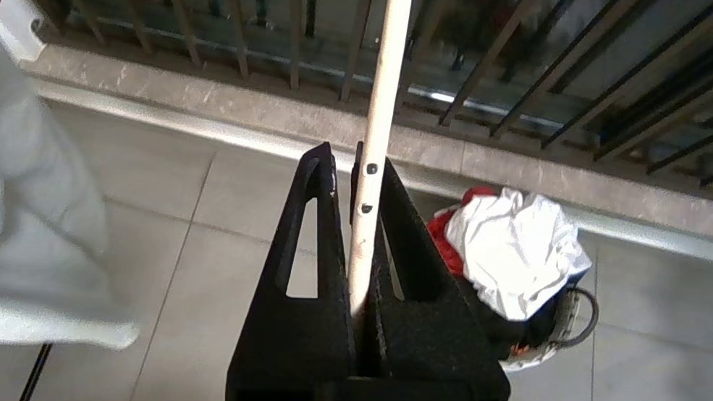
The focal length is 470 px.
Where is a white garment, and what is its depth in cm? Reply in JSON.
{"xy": [511, 234], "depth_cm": 93.8}
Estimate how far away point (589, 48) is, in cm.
81.1
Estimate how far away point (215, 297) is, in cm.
133.8
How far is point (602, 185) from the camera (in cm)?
115.8
